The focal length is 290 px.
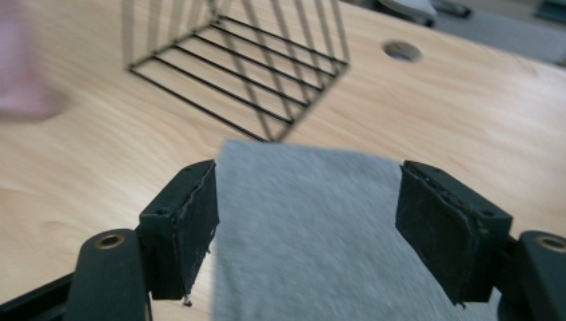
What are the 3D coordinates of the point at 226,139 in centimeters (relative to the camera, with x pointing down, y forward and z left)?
(-1.8, 24.5, 4.7)

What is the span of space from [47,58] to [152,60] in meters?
0.11

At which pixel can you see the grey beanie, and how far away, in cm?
(314, 228), 20.8 cm

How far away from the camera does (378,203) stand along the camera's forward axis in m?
0.22

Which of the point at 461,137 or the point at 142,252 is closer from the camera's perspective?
the point at 142,252

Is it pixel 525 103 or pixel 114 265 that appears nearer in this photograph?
pixel 114 265

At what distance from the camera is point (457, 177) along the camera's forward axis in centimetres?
24.9

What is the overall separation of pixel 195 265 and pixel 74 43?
381mm

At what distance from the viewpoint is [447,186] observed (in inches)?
3.09

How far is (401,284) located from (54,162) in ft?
0.91

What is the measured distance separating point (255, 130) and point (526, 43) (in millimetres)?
1999

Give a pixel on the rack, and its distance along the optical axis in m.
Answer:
[246,74], 0.320 m

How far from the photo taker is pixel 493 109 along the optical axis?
0.31 m

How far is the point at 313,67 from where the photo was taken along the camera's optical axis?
33.5 cm

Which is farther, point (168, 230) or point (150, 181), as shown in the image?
point (150, 181)

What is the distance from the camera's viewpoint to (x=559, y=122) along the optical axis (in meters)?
0.30

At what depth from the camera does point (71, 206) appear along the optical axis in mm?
210

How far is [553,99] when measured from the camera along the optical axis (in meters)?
0.33

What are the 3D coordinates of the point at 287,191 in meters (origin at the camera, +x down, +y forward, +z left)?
(0.024, 0.225, -0.005)
